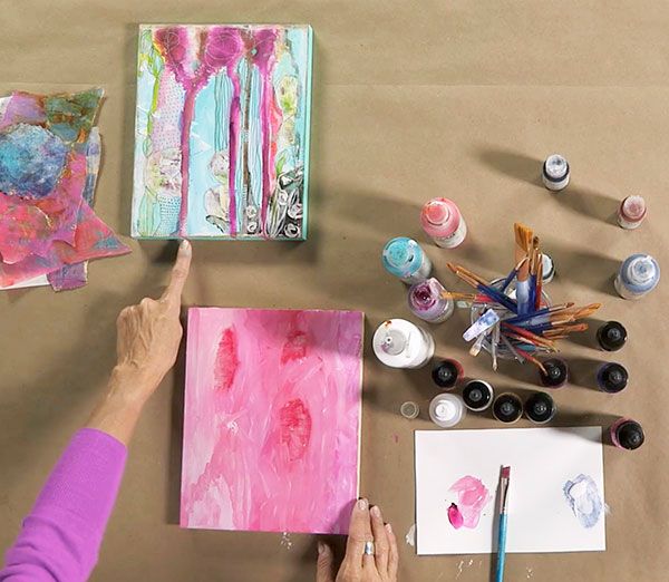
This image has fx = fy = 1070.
[INFO] the paint bottle at (x=403, y=345) range from camera: 1118 millimeters
[INFO] lens-to-blue paint bottle at (x=406, y=260) distance: 1125 millimeters
[INFO] d(the pink paint bottle at (x=444, y=223), the blue paint bottle at (x=406, y=260)): 56 millimeters
[INFO] depth of the pink paint bottle at (x=444, y=223): 1128 millimeters
[INFO] distance between the point at (x=19, y=484) and the paint bottle at (x=403, y=345): 480 millimeters
[INFO] measured depth of the point at (x=19, y=484): 1237 millimeters
[INFO] estimated depth of the point at (x=587, y=26): 1214 millimeters
